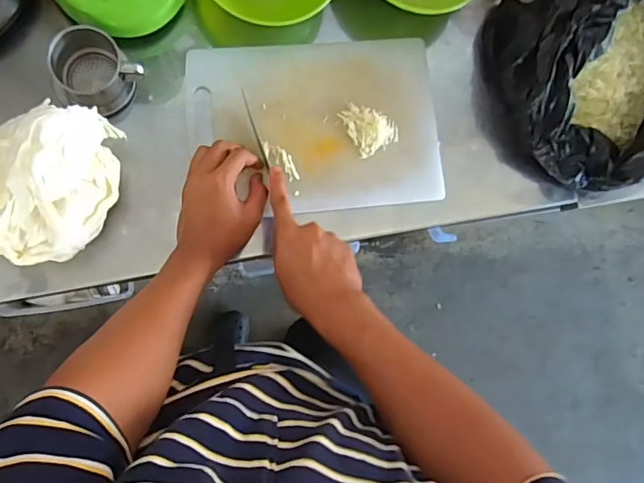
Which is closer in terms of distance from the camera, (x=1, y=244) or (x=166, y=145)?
(x=1, y=244)

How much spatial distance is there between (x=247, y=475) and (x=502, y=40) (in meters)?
0.582

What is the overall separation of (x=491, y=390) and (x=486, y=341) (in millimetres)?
135

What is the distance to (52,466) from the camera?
11.51 inches

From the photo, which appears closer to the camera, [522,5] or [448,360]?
[522,5]

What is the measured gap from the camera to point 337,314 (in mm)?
471

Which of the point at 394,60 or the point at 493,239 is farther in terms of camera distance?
the point at 493,239

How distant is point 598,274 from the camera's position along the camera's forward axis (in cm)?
154.8

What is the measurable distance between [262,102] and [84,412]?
15.70 inches

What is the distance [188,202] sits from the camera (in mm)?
549

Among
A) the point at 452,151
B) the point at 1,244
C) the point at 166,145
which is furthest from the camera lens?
the point at 452,151

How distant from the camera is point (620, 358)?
156.2 centimetres

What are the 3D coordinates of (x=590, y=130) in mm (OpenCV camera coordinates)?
(316, -133, 636)

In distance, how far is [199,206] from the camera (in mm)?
535

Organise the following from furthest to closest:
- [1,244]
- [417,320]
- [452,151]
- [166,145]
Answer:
[417,320]
[452,151]
[166,145]
[1,244]

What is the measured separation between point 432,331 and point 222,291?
0.603 metres

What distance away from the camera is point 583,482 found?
1.473 metres

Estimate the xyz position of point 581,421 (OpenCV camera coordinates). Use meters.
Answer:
(0.722, 0.506, 1.496)

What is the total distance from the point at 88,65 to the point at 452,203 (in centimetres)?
47.0

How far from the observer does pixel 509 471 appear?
382 millimetres

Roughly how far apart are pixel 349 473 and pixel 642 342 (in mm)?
1553

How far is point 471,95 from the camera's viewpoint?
0.674 m

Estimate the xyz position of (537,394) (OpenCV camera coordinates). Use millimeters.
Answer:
(597, 430, 1483)
